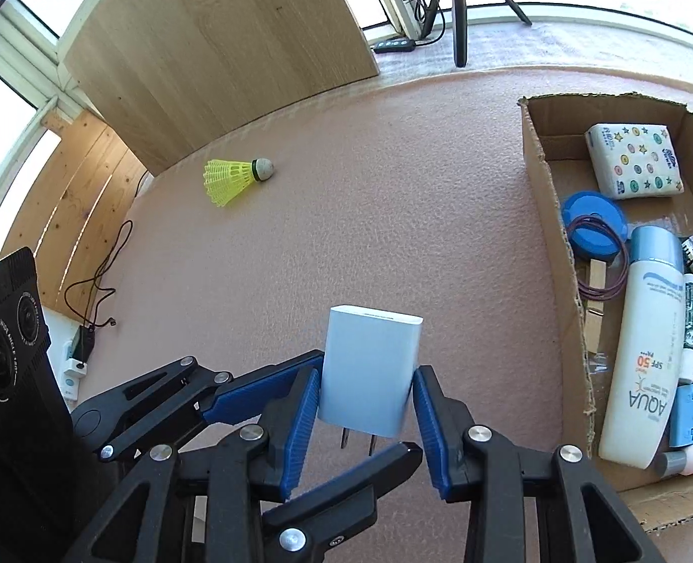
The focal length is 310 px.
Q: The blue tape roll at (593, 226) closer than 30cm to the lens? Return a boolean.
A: True
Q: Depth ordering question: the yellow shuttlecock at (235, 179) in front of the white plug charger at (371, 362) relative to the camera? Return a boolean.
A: False
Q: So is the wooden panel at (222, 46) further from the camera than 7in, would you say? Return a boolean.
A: True
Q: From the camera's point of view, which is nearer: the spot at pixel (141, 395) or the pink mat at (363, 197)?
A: spot at pixel (141, 395)
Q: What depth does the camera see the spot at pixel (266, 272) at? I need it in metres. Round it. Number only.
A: 0.29
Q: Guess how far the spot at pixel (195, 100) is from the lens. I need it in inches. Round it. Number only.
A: 17
